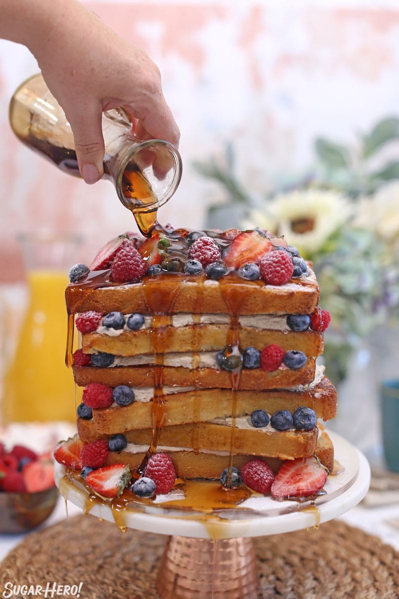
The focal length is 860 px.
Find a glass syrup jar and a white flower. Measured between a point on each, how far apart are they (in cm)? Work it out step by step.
Glass syrup jar: at (121, 154), depth: about 53.5 cm
White flower: at (304, 216), depth: about 71.9 cm
Difference across the image: about 13.9 cm
Depth difference = 71.9 - 53.5 = 18.4 cm
Total distance = sqrt(difference across the image^2 + depth difference^2) = sqrt(13.9^2 + 18.4^2) = 23.1 cm
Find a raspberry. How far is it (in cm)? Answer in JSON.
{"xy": [161, 472], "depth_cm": 51.7}
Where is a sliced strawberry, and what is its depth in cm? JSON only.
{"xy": [299, 478], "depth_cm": 52.1}
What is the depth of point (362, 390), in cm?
87.9
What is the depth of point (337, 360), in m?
0.738
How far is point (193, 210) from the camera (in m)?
0.973
